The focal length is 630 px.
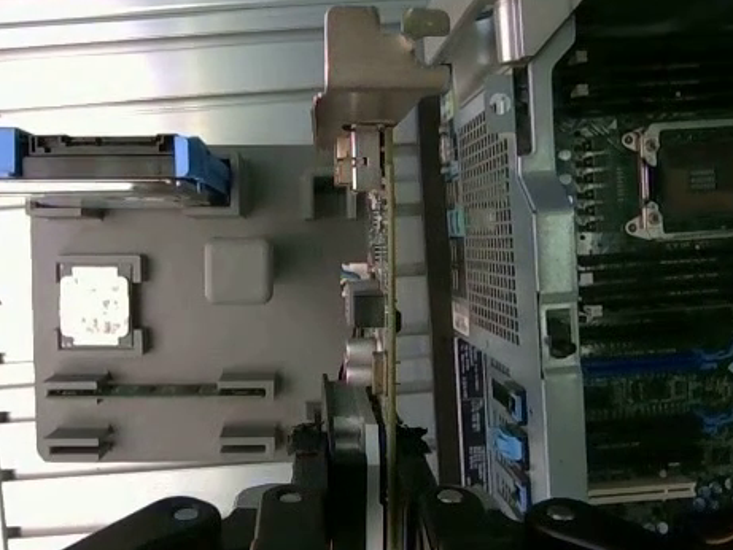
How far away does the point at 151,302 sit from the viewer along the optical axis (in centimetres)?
40.1

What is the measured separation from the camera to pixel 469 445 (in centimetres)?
41.3

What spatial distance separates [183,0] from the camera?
0.399 m

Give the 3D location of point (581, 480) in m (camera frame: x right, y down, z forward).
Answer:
(0.087, 0.084, 0.261)

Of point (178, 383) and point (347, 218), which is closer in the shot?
point (347, 218)

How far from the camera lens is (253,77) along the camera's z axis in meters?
0.405

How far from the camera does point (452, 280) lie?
403 millimetres

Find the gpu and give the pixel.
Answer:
(382,259)

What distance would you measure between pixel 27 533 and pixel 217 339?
191 mm

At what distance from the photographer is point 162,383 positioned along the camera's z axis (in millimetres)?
405

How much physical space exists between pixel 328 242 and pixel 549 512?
12.42 inches

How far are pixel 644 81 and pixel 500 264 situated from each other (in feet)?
0.630

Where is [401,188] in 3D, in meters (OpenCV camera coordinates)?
(0.022, -0.057, 0.417)

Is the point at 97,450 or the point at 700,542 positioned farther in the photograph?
the point at 700,542

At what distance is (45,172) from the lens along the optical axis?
25.0 centimetres

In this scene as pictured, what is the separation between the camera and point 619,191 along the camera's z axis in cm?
40.9

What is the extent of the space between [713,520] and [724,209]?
20.1 centimetres
